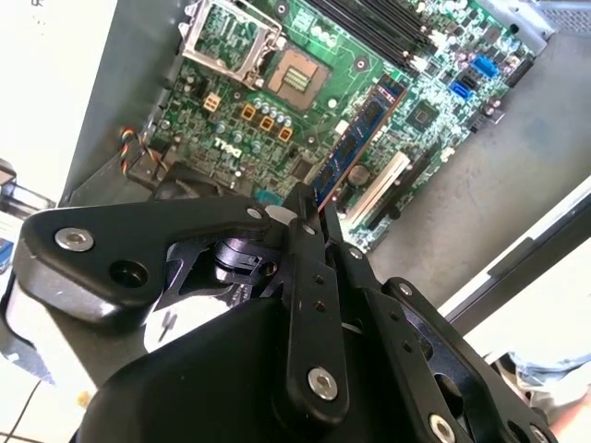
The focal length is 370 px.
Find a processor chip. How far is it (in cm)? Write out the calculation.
Location: (298, 77)
Edges: (284, 99), (310, 57)
Apparent span = sqrt((310 - 284)^2 + (99 - 57)^2) = 49 px
Real span: about 4.0 cm
Distance = focal length * real span / apparent span = 370 * 4.0 / 49 = 30.2 cm
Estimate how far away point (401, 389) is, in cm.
6.9
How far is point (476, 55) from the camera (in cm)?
28.7
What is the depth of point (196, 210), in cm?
9.8
